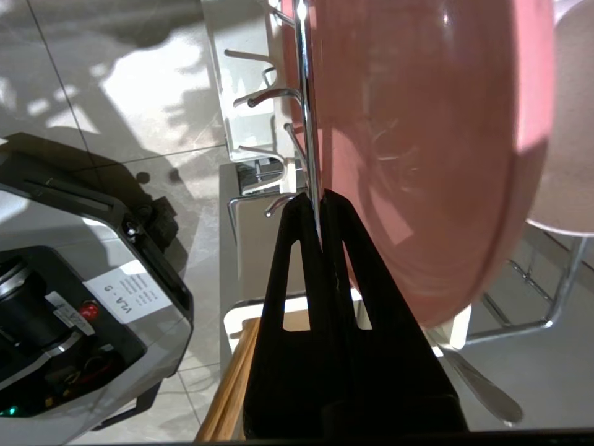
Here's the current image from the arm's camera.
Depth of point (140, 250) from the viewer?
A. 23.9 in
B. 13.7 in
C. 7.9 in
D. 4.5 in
A
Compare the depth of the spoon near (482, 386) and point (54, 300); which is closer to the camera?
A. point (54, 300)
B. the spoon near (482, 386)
B
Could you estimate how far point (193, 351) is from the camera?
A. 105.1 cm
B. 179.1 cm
A
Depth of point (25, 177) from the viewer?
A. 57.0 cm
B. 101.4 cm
A
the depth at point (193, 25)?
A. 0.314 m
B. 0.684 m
B
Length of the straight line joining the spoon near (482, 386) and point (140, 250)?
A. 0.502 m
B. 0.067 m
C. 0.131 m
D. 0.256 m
A
